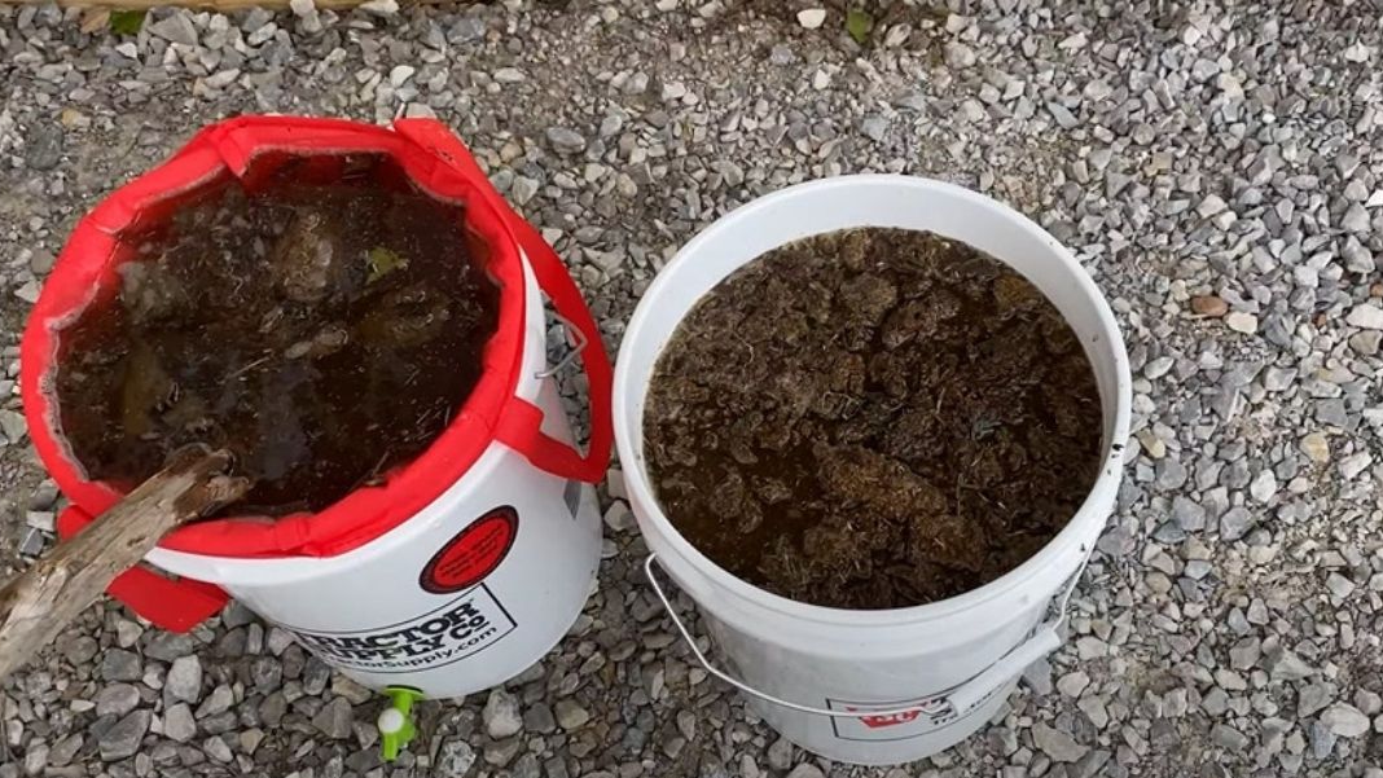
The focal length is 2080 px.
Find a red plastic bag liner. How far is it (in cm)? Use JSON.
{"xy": [399, 486], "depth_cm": 118.9}
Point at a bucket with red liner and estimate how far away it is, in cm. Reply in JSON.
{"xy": [409, 532], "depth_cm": 123.2}
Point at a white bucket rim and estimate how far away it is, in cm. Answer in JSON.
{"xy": [905, 612], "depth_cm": 116.6}
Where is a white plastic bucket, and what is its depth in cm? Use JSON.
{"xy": [887, 647], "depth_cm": 118.5}
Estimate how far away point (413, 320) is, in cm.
127.4
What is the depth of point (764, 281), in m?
1.329
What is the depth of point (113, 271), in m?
1.286
